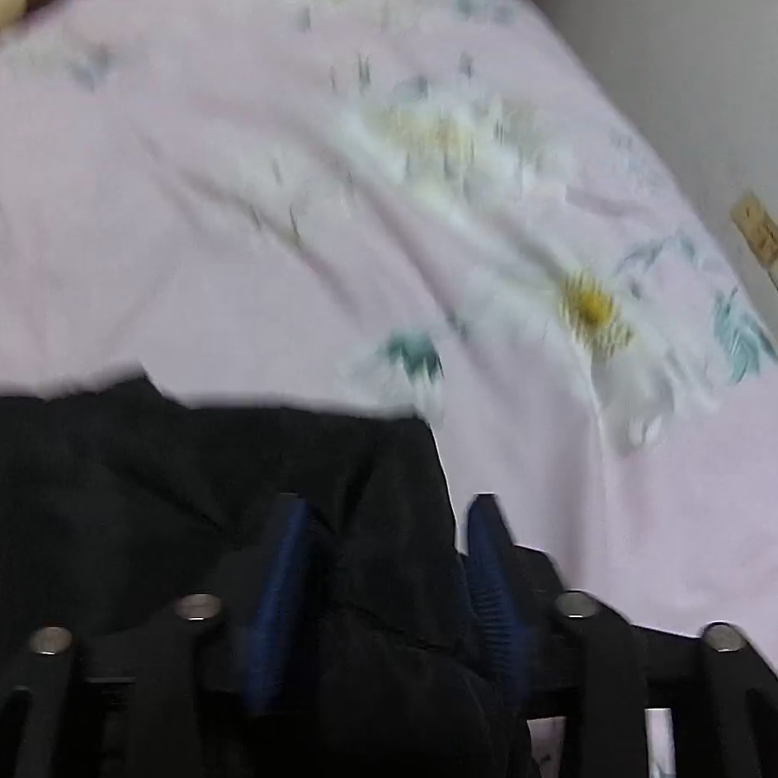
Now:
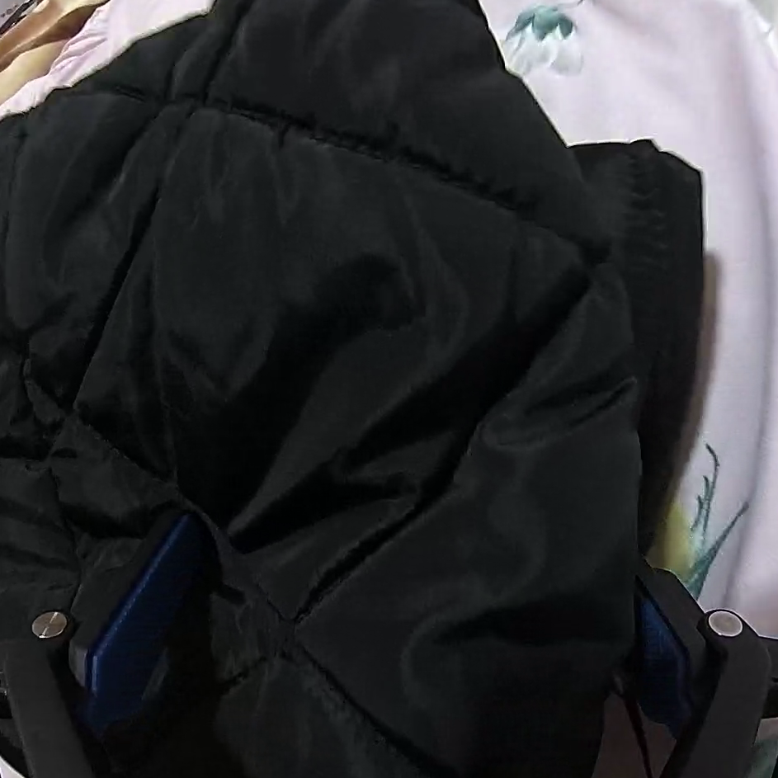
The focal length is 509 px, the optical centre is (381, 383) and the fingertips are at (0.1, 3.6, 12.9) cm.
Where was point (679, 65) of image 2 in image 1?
[522, 439]
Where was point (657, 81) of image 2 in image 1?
[499, 447]
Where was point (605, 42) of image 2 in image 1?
[463, 390]
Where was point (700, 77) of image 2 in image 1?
[537, 457]
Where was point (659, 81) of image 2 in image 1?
[501, 447]
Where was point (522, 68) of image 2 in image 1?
[389, 402]
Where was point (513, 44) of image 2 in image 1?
[384, 376]
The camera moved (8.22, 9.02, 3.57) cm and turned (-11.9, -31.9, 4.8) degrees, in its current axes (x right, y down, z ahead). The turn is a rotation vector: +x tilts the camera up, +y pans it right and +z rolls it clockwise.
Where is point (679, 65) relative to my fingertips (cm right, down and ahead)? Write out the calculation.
Same point in image 1: (522, 439)
Lens distortion: too large to triangulate
Depth ≈ 13.7 cm
Right of the camera ≈ 11.1 cm
Down from the camera ≈ -11.8 cm
From the fingertips = (right, down, depth) - fingertips = (11.1, -11.8, 13.7) - (0.1, 3.6, 12.9) = (11.0, -15.4, 0.8) cm
Between the fingers? no
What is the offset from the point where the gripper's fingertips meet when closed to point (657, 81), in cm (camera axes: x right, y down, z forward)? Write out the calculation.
Same point in image 1: (499, 447)
Lens distortion: too large to triangulate
Depth ≈ 14.4 cm
Right of the camera ≈ 10.3 cm
Down from the camera ≈ -11.3 cm
From the fingertips = (right, down, depth) - fingertips = (10.3, -11.3, 14.4) - (0.1, 3.6, 12.9) = (10.2, -14.9, 1.5) cm
Between the fingers? no
